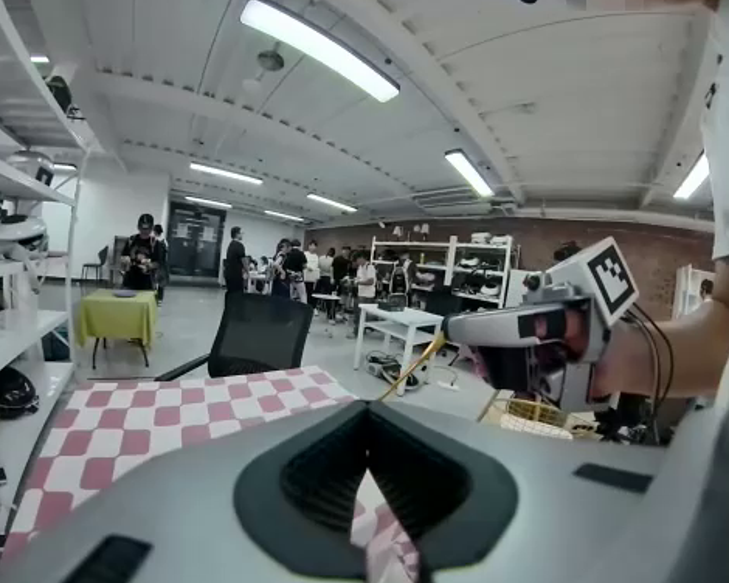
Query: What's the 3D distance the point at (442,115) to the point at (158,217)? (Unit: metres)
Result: roughly 5.48 m
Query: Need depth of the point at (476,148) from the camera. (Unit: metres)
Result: roughly 2.52 m
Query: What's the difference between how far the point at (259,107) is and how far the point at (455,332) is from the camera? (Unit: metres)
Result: roughly 1.96 m
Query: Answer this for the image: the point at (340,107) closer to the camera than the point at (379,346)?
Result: yes
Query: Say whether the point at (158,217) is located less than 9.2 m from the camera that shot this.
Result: yes
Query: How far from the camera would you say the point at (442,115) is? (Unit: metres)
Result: roughly 2.06 m
